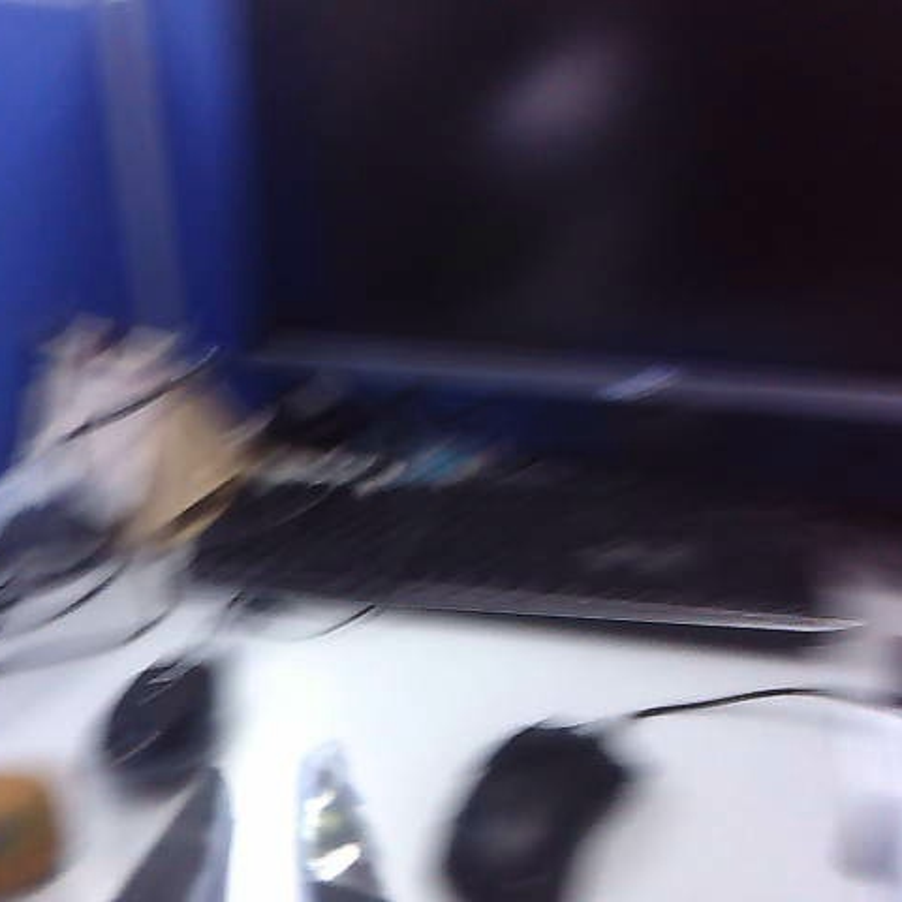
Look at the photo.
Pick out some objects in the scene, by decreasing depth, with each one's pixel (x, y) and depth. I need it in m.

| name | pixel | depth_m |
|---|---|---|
| black keyboard | [596, 547] | 0.555 |
| black computer mouse | [160, 730] | 0.422 |
| black computer mouse | [517, 835] | 0.365 |

